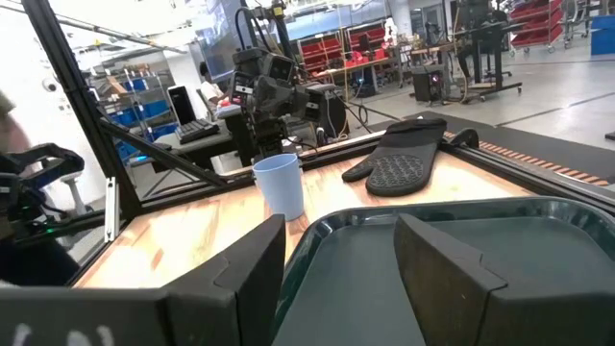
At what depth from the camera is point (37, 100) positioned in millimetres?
3526

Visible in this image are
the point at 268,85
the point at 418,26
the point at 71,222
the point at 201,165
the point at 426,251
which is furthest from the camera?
the point at 418,26

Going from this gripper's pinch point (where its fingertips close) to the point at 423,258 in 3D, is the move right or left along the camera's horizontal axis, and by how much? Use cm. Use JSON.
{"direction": "right", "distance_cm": 1.9}

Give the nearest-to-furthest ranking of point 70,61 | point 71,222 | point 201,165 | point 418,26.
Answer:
point 70,61
point 71,222
point 201,165
point 418,26

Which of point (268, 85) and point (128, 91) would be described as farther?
point (128, 91)

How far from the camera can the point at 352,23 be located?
175.44 inches

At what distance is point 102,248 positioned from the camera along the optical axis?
0.629 meters

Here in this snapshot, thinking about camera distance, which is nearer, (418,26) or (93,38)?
(93,38)

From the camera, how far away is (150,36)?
4.141 m

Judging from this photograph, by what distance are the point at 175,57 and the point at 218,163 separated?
147.62 inches

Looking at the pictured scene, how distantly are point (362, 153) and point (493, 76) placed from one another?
4.643 metres

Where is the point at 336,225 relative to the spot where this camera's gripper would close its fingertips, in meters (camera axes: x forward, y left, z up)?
(0.370, -0.032, -0.060)

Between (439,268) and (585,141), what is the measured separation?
123.65 inches

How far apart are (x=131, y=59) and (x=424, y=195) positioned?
15.808 ft

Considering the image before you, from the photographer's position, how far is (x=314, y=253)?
0.433 m

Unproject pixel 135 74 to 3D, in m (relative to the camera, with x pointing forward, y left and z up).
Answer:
(4.237, 2.392, 1.381)

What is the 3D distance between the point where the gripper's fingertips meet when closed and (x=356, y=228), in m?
0.372

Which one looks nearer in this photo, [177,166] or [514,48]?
[177,166]

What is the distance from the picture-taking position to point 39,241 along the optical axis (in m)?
0.758

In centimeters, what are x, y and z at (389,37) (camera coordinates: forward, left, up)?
(449.1, -117.0, 199.2)

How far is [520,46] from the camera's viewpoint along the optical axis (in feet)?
14.543

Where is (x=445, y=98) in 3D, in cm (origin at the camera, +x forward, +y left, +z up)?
(452.8, -199.8, 111.8)

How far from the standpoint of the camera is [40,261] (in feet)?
2.638

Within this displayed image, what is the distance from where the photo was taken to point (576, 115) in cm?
290.4

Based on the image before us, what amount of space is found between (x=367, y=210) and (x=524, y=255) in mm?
203

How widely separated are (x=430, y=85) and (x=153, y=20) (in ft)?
12.914

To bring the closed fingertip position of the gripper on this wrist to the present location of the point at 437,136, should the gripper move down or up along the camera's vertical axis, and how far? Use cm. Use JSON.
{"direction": "up", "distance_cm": 10.2}
